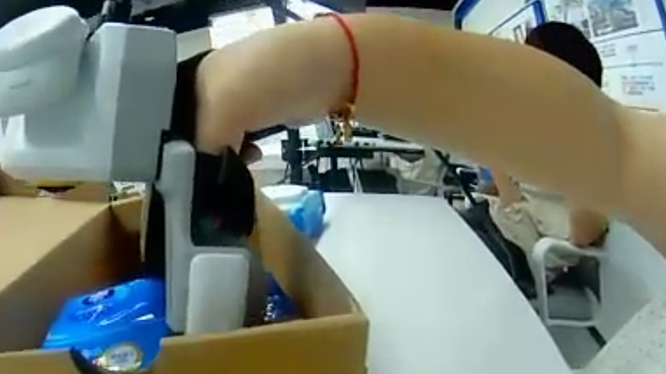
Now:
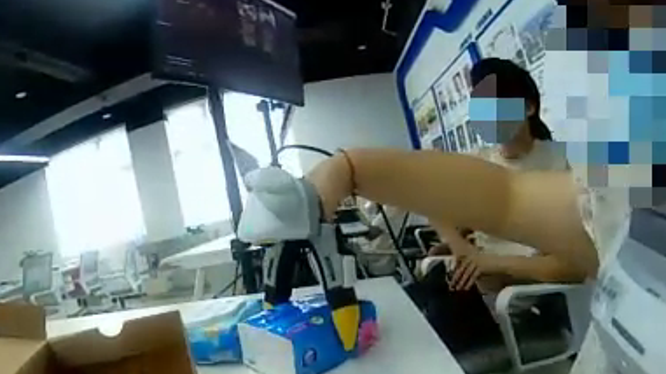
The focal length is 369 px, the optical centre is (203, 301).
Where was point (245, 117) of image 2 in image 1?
hidden
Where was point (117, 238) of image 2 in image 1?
hidden
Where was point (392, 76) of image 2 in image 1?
[450, 14]
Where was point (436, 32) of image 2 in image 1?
out of view
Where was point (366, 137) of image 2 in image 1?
hidden
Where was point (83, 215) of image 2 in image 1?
hidden
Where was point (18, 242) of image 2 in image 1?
hidden
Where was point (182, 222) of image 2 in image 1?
hidden
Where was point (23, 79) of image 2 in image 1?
out of view
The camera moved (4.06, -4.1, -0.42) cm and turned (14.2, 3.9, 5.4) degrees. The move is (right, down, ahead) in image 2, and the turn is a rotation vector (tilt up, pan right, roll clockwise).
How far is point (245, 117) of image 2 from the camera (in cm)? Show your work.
Match in image 1: hidden, so can't triangulate
Estimated depth ≈ 405.9 cm
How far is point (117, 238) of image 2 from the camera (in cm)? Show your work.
Match in image 1: hidden, so can't triangulate
Estimated depth ≈ 494.6 cm
